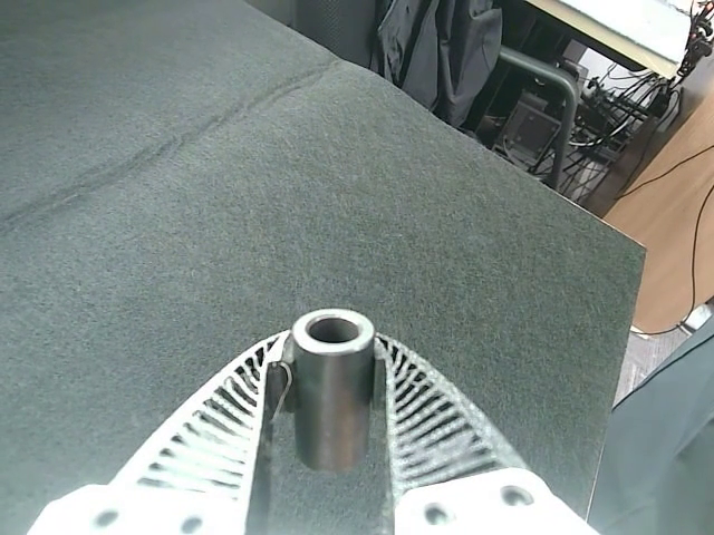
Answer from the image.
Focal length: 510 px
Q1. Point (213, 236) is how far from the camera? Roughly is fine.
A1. The picture puts point (213, 236) at a depth of 11 in.

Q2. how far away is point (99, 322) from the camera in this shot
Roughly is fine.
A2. From the viewpoint of this photo, point (99, 322) is 9 in away.

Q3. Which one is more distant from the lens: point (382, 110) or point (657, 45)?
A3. For point (382, 110) versus point (657, 45), the deeper object is point (657, 45).

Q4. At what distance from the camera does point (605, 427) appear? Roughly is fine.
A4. Along the camera's viewing axis, point (605, 427) is 11 in out.

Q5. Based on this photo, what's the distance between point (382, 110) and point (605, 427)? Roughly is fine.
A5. The straight-line distance between point (382, 110) and point (605, 427) is 11 in.

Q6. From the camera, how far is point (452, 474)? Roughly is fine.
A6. The distance from the camera to point (452, 474) is 3 in.

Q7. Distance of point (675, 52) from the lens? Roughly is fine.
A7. The depth of point (675, 52) is 43 in.

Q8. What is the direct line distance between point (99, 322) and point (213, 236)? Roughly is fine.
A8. Point (213, 236) lies at a distance from point (99, 322) of about 3 in.

